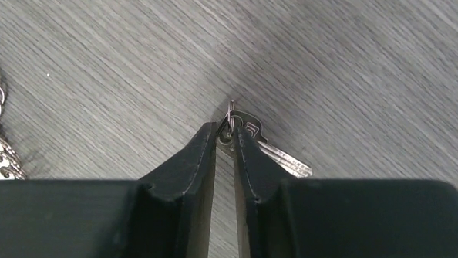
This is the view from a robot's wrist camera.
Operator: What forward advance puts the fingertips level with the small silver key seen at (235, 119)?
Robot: 0.7 centimeters
